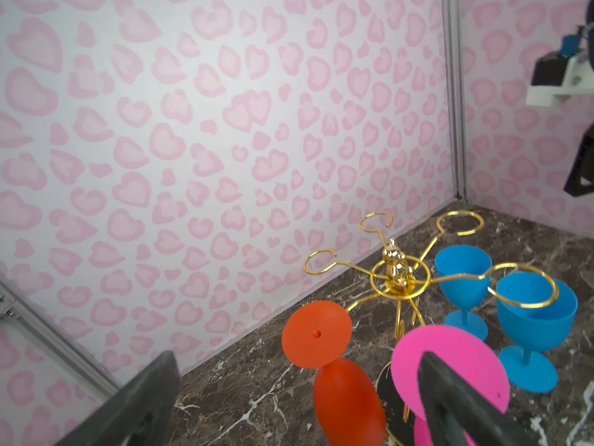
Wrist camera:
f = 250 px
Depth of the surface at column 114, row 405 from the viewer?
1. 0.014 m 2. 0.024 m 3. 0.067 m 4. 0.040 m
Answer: 3.
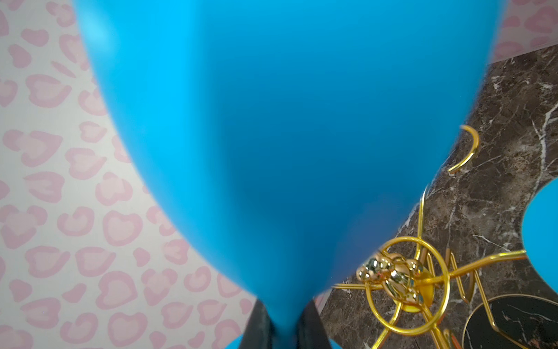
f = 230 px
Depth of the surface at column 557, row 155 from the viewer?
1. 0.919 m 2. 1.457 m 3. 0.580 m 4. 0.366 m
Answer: 4.
